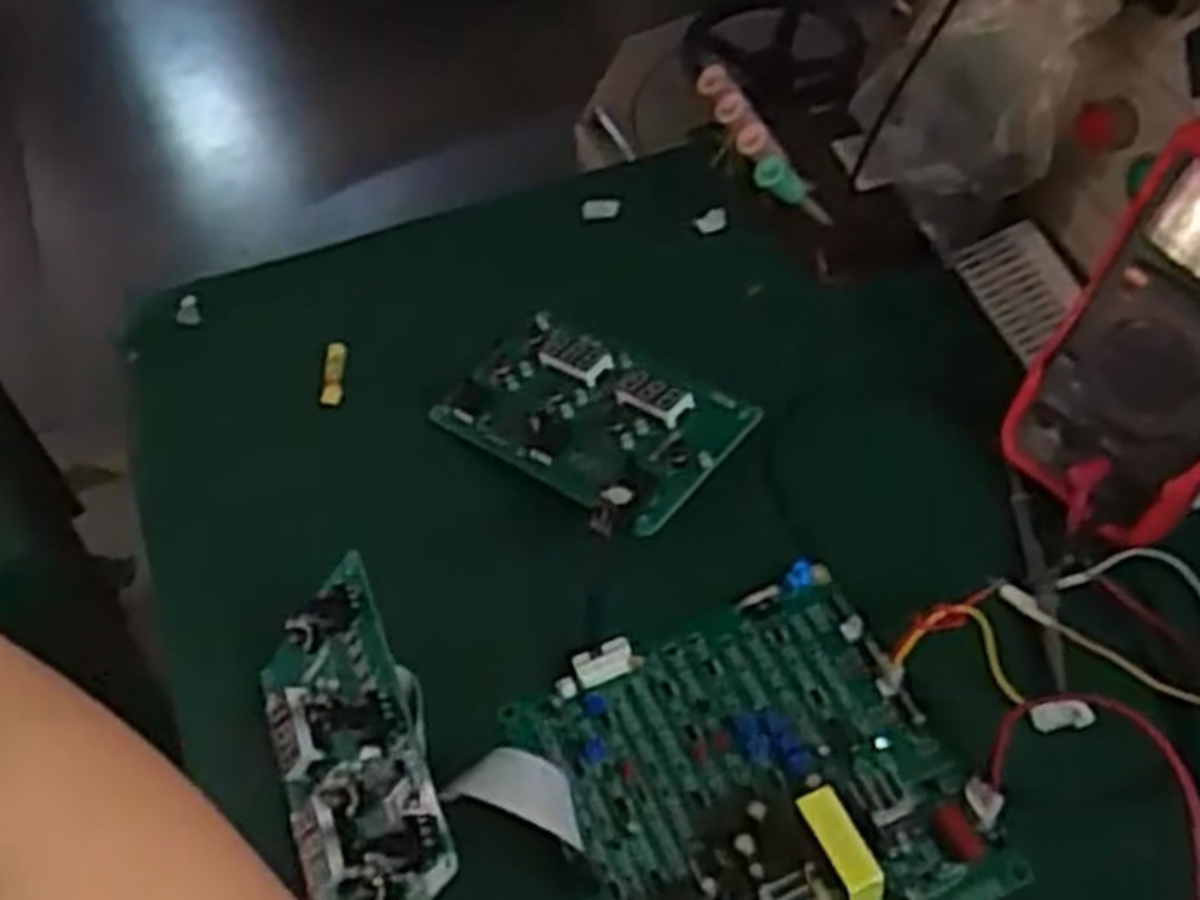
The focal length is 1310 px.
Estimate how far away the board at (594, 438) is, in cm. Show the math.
Endpoints: (495, 347), (704, 484)
Physical size ~ 13.6 cm
Size in pixels = sqrt((704 - 495)**2 + (484 - 347)**2) = 250 px
Distance = focal length * physical size / size in pixels = 1310 * 13.6 / 250 = 71.3 cm
